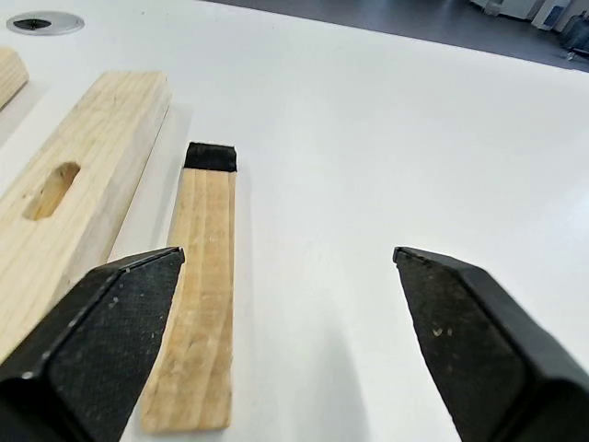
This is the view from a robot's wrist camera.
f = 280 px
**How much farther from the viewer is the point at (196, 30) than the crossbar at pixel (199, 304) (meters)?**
0.168

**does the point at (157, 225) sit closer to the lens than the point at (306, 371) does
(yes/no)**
no

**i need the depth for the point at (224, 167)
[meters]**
0.150

